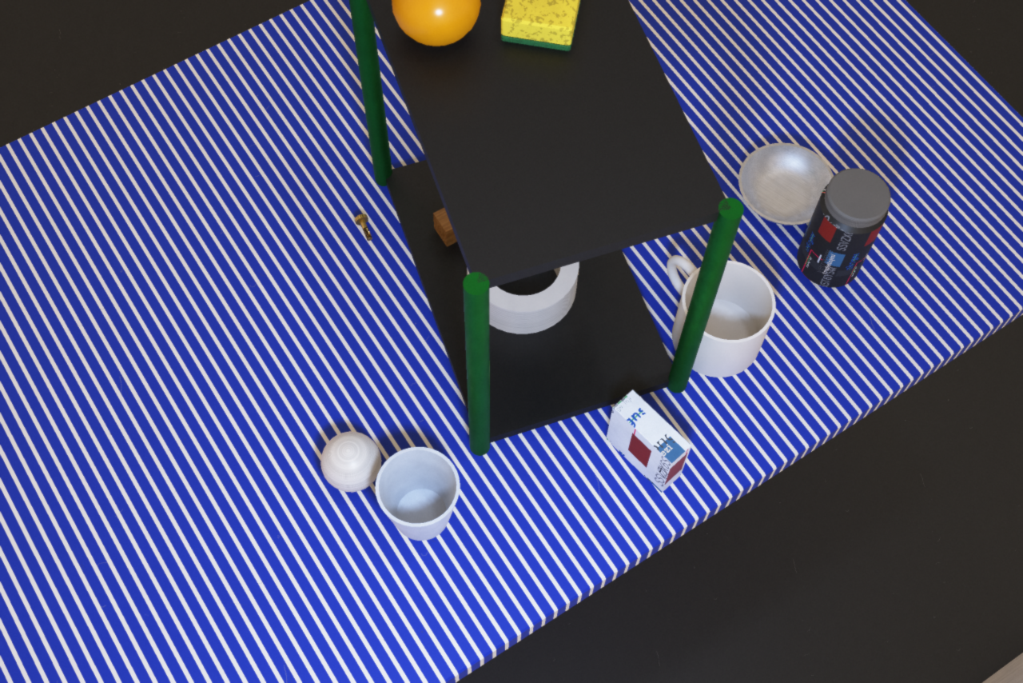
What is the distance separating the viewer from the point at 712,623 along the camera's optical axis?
201.3cm

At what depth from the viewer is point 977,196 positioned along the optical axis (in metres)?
1.39

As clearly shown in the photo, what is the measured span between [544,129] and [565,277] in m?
0.27

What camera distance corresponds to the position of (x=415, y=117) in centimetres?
102.9

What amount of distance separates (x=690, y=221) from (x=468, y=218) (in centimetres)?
17.0

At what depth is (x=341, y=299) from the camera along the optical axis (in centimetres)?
132.5

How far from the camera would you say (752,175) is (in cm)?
138.7

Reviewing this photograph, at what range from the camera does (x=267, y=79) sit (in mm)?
1448

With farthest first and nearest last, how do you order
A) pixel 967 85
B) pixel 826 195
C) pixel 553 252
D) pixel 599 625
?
pixel 599 625 > pixel 967 85 > pixel 826 195 > pixel 553 252

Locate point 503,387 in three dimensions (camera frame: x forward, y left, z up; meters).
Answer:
(1.268, 0.007, -0.045)

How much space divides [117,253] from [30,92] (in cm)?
127.0

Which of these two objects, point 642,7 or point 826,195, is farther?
point 642,7

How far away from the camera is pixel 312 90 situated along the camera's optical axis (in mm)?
1442

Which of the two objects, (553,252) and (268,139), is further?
(268,139)

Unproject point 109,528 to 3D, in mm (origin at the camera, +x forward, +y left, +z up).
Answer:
(1213, 378, -176)

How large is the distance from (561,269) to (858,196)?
0.29m

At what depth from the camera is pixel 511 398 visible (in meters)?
1.26

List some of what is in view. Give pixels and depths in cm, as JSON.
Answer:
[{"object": "mug", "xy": [727, 318], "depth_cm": 131.6}, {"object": "bolt", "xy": [362, 222], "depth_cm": 135.4}]
